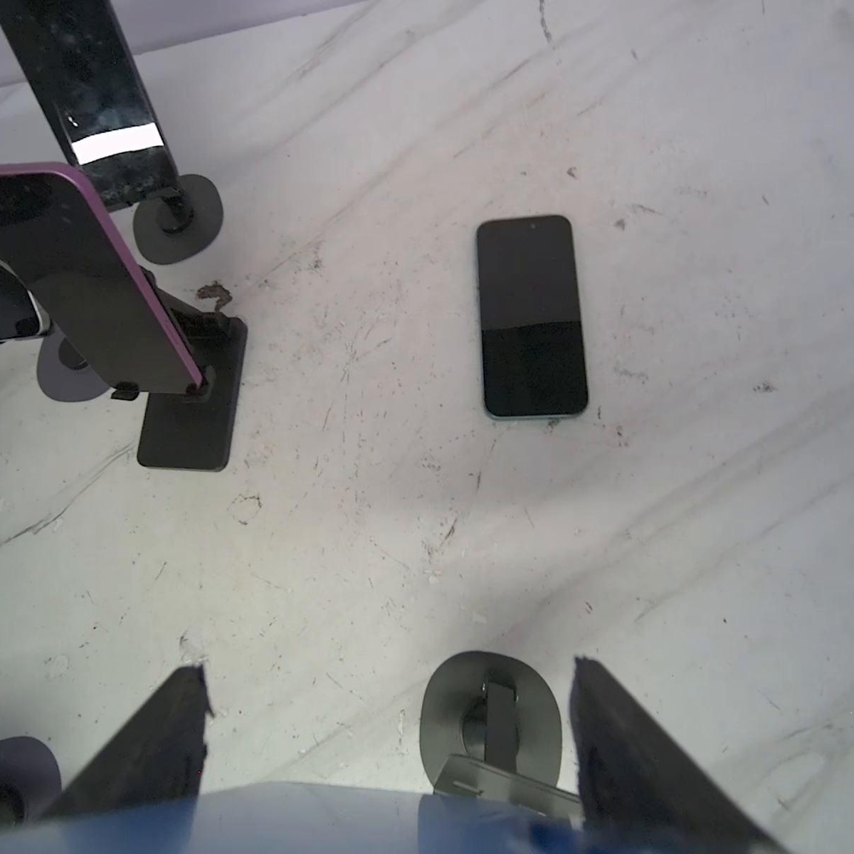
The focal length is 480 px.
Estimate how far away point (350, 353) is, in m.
0.366
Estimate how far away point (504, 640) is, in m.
0.300
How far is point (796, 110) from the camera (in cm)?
36.6
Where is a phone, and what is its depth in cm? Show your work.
Location: (526, 259)
Endpoints: (520, 218), (538, 417)
Span in pixels = sqrt((538 - 520)**2 + (417 - 218)**2) = 200 px
Physical span ~ 14.4 cm
Distance = focal length * physical span / span in pixels = 480 * 14.4 / 200 = 34.6 cm
